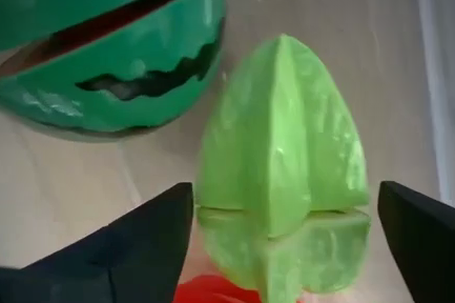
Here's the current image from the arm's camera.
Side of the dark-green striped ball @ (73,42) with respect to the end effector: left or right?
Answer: left
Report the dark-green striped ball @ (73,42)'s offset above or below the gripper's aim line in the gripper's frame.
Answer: up 50 millimeters
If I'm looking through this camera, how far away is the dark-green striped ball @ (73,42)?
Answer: 64 millimeters
